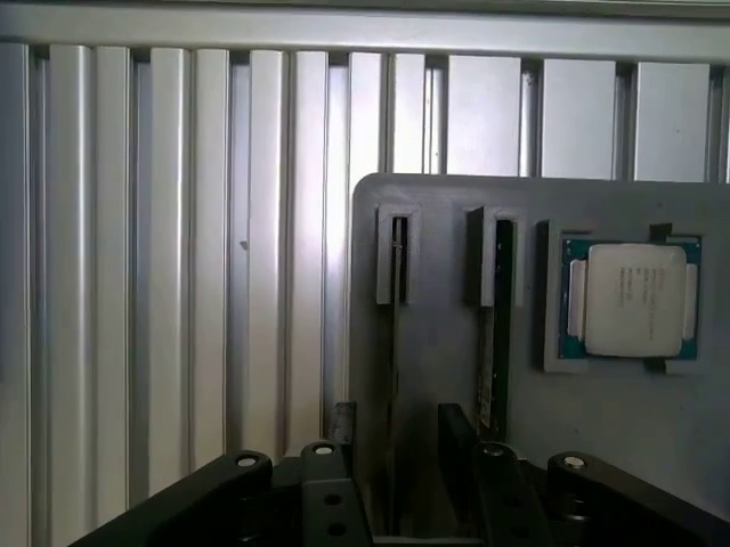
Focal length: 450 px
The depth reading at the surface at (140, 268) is 0.19 m.
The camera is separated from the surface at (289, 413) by 0.19 m.
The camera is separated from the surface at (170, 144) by 0.18 m.
